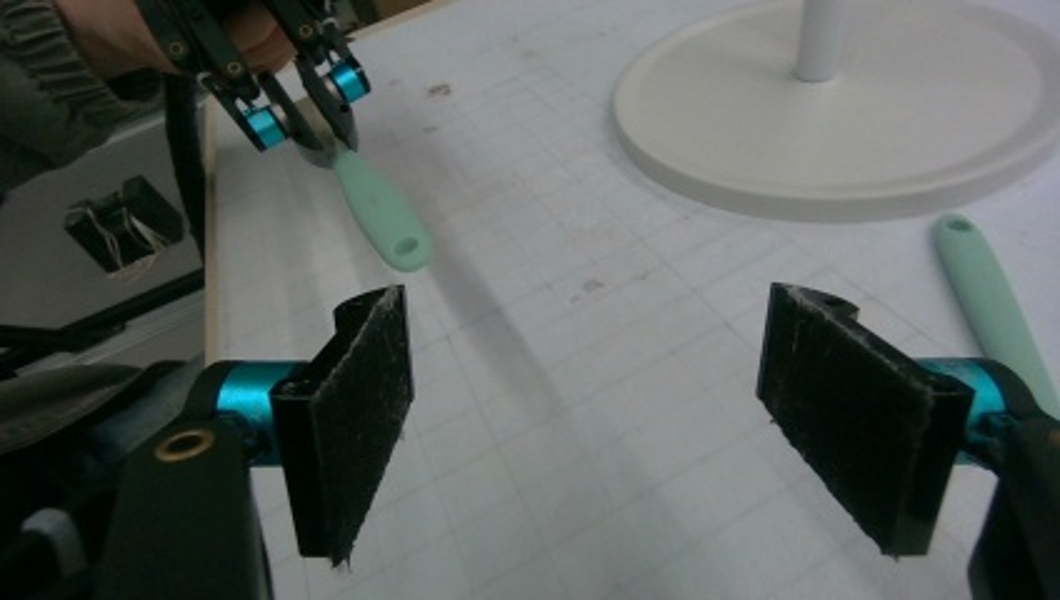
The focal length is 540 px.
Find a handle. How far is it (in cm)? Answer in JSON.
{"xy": [976, 278], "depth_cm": 18.1}
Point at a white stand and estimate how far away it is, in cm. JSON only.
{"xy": [881, 118], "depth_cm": 24.1}
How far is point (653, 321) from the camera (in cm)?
20.7
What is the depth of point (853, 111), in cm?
24.9
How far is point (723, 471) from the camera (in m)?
0.162
